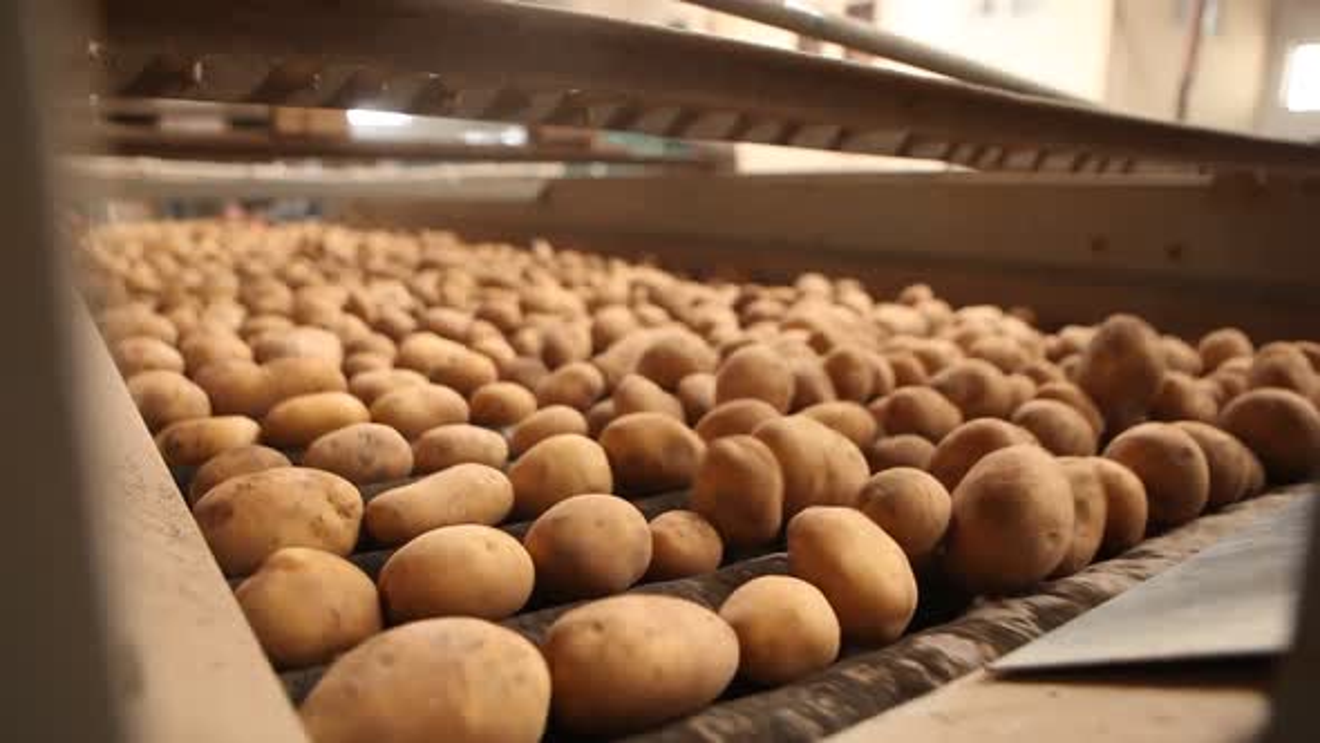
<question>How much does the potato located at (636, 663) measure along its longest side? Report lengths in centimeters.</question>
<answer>roughly 8.0 centimeters</answer>
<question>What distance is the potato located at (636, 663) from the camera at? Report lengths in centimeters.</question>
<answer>roughly 60.4 centimeters</answer>
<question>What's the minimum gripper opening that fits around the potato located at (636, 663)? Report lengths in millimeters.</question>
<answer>roughly 57 millimeters</answer>
